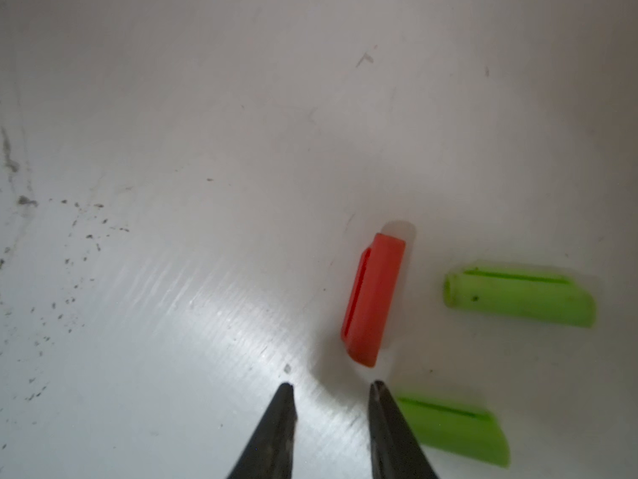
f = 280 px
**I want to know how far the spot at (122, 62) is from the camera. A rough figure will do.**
Approximately 12 cm

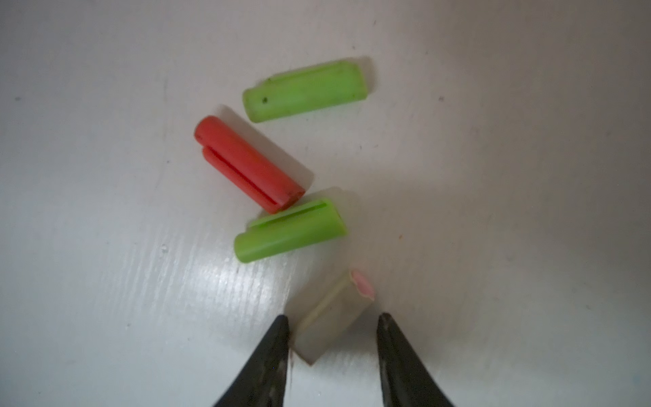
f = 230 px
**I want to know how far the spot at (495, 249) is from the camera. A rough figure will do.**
Approximately 9 cm

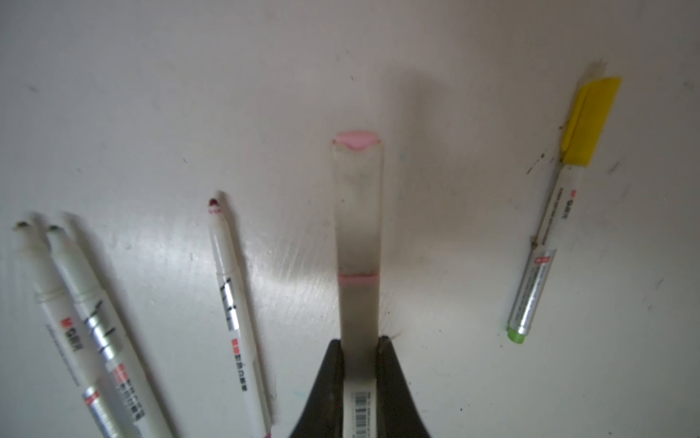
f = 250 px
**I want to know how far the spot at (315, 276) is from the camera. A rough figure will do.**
Approximately 13 cm

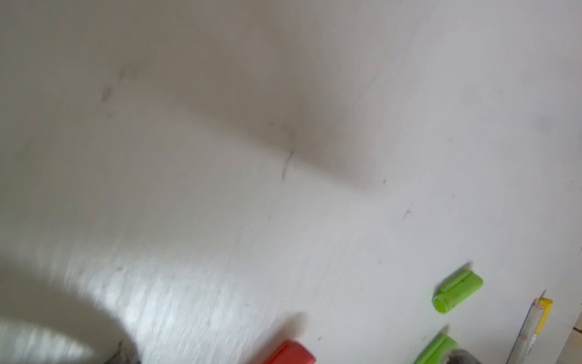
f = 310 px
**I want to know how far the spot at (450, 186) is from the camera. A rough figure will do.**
Approximately 17 cm

